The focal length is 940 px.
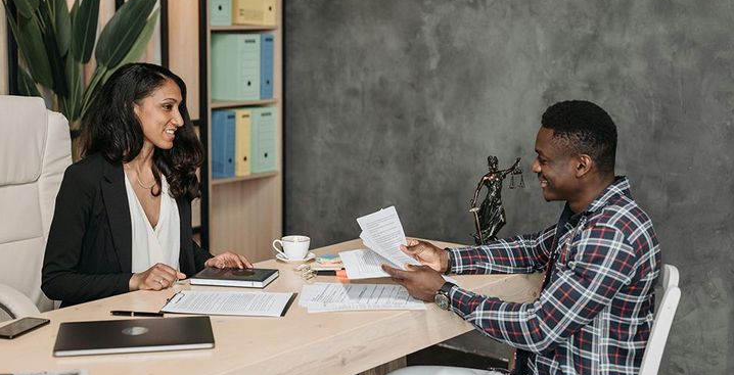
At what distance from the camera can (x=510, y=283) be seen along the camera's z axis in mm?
2570

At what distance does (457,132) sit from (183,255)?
5.36 feet

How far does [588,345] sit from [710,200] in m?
1.55

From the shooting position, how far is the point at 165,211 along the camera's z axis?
2.72 metres

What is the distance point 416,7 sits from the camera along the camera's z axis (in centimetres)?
414

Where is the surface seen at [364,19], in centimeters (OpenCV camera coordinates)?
(-1, -78, 437)

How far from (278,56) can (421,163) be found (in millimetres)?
953

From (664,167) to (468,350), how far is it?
1.25 metres

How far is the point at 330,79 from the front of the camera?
4.52 metres

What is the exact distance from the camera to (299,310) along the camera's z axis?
218cm

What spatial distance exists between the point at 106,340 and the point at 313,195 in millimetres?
2878

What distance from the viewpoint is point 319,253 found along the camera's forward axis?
9.21 feet

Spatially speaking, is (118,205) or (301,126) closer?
(118,205)

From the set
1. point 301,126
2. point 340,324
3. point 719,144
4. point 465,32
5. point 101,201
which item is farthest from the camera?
point 301,126

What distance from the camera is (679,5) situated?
133 inches

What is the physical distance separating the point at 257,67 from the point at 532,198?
4.87 feet

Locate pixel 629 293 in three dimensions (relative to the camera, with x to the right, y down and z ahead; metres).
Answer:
(0.57, 0.23, 2.04)

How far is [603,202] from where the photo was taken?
2.10m

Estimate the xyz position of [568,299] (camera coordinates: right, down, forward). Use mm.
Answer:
(431, 240, 2004)

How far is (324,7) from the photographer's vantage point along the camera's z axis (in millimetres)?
4505

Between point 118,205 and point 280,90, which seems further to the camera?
point 280,90

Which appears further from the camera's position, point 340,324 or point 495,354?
point 495,354

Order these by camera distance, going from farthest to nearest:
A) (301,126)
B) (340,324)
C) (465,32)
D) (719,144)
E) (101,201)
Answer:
(301,126)
(465,32)
(719,144)
(101,201)
(340,324)
